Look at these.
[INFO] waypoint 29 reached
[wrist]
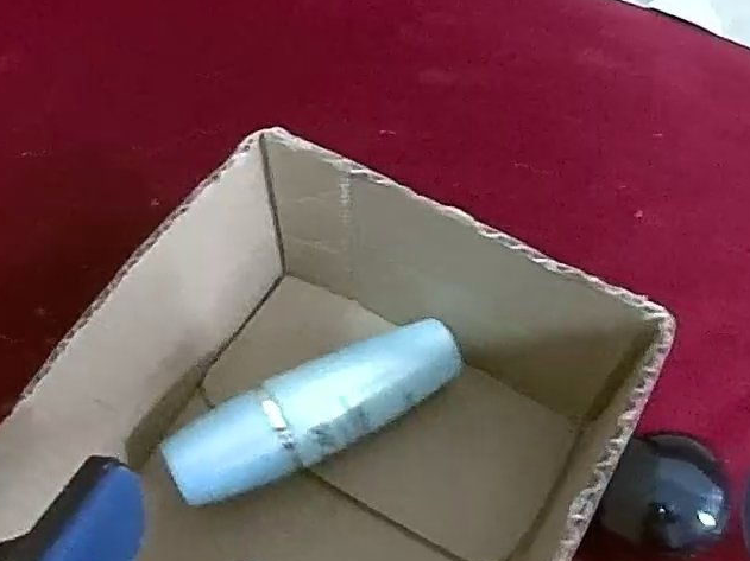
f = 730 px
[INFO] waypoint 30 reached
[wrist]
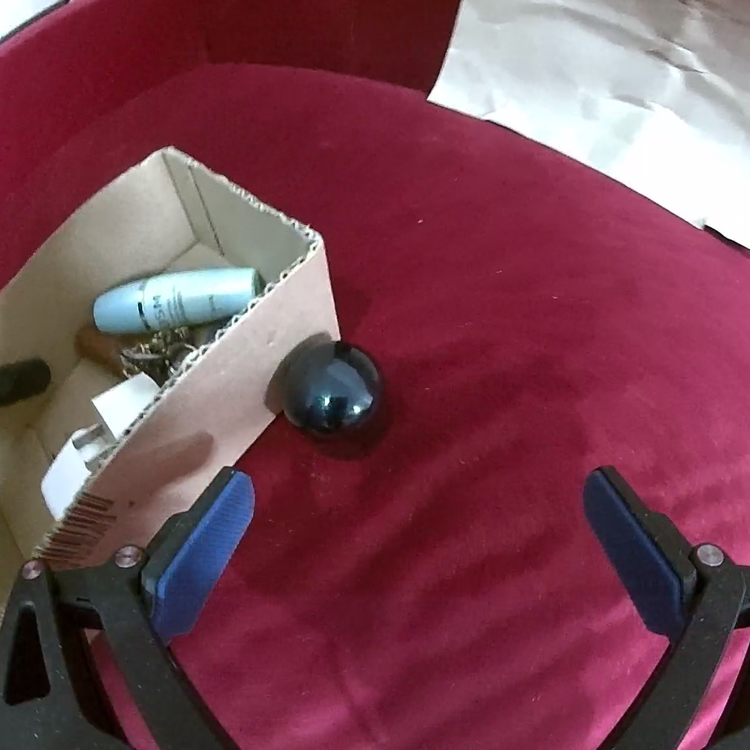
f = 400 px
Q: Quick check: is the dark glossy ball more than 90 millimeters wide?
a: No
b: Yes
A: a: No
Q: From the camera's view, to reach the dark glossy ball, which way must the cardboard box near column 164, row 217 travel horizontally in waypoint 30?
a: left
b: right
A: b: right
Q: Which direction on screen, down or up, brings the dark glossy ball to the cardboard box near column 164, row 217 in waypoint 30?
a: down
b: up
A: b: up
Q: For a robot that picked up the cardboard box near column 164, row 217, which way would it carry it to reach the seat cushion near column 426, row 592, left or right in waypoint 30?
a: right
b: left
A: a: right
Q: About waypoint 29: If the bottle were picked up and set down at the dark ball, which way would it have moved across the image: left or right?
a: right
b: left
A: a: right
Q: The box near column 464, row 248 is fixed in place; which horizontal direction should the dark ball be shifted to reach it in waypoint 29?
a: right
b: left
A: b: left
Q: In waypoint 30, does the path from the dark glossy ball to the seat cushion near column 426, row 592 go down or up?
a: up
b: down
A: b: down
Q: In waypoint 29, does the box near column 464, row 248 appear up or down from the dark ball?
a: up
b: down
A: a: up
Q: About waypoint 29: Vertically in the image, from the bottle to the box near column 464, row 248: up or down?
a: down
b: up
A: b: up
